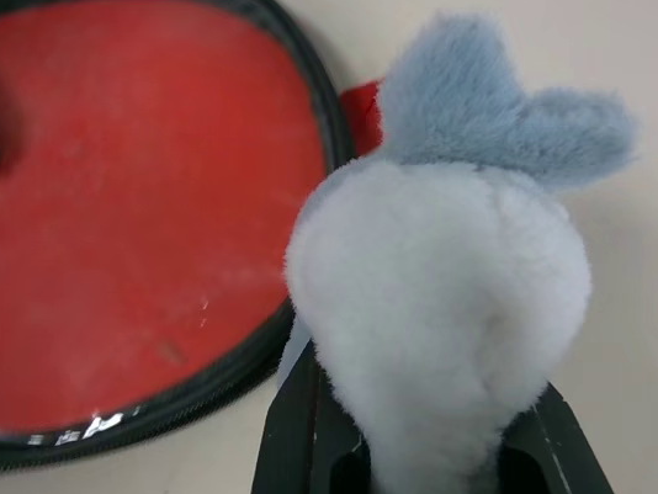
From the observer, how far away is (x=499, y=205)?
0.06 m

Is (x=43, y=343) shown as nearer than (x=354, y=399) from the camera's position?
No

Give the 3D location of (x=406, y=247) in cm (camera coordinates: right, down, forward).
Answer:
(1.0, 0.0, 6.1)

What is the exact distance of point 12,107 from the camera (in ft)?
0.61

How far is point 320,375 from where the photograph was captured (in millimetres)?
68

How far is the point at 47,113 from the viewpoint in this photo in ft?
0.62

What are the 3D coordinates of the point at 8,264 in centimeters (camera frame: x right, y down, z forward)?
(-11.2, 0.6, 17.1)

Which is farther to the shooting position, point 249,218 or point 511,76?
point 249,218

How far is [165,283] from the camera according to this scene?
0.17 m

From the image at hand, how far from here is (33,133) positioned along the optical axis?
186 mm

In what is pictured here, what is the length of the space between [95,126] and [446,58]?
0.16m

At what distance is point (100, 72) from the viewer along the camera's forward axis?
19.5 centimetres

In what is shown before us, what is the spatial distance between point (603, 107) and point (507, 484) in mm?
55

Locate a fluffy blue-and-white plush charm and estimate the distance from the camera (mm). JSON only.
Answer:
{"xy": [445, 275], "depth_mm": 60}

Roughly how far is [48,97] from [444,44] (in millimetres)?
177

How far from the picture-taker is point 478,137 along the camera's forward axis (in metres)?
0.07

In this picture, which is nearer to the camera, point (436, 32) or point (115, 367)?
point (436, 32)
